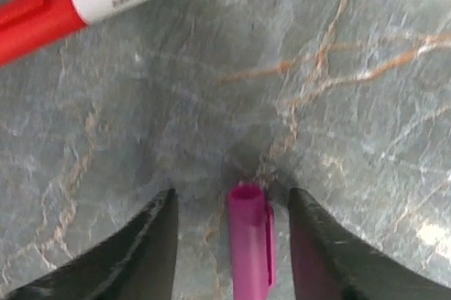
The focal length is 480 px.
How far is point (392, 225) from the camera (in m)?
0.16
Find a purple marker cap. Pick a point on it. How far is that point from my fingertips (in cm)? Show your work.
Where the fingertips would meet: pixel (233, 201), depth ~ 14.9 cm
Purple marker cap: pixel (253, 240), depth ~ 14.8 cm
Ahead = object depth - fingertip depth = 14.8 - 14.9 = -0.1 cm
Right of the fingertips ~ 0.6 cm
Down from the fingertips ~ 1.2 cm
Straight-line distance = sqrt(ahead**2 + right**2 + down**2) = sqrt((-0.1)**2 + 0.6**2 + 1.2**2) = 1.3 cm
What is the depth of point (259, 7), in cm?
12.6
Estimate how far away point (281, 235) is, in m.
0.16
